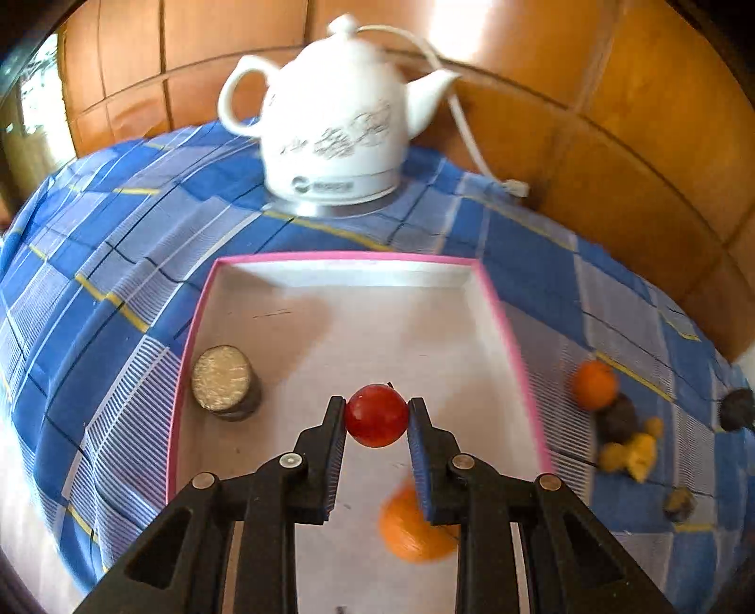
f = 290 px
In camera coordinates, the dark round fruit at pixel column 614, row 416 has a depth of 16 cm.
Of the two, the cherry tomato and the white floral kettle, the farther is the white floral kettle.
